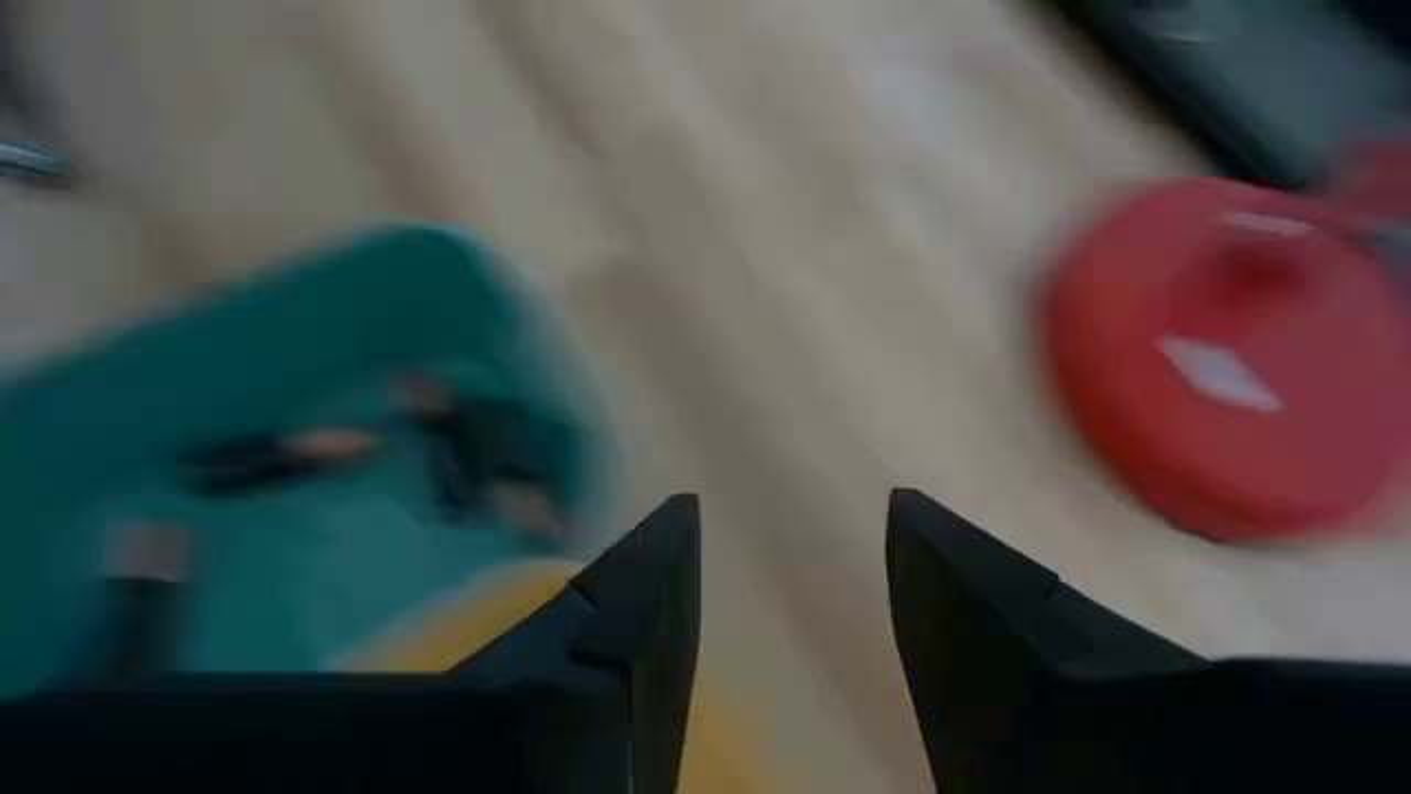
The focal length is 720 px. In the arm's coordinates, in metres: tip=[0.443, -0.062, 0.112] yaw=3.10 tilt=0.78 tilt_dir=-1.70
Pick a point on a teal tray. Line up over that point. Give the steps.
Teal tray: at (325, 554)
Going straight down, the gripper lands at: (711, 622)
Error right in the image ≈ -0.117 m
Error up in the image ≈ 0.016 m
Image right, in the arm's axes = (cos(yaw), sin(yaw)) = (cos(3.10), sin(3.10)) = (-0.999, 0.042)
Image up, in the arm's axes = (-sin(yaw), cos(yaw)) = (-0.042, -0.999)
Move = error right · image right + error up · image up = -0.117 · (-0.999, 0.042) + 0.016 · (-0.042, -0.999) = (0.116, -0.021) m
Goal = tip + move = (0.443, -0.062) + (0.116, -0.021) = (0.559, -0.083) m
Length of the move = √(0.116² + (-0.021)²) = 0.118 m
Lined up to begin with (within 0.02 m)? 0.118 ≥ 0.02, so no
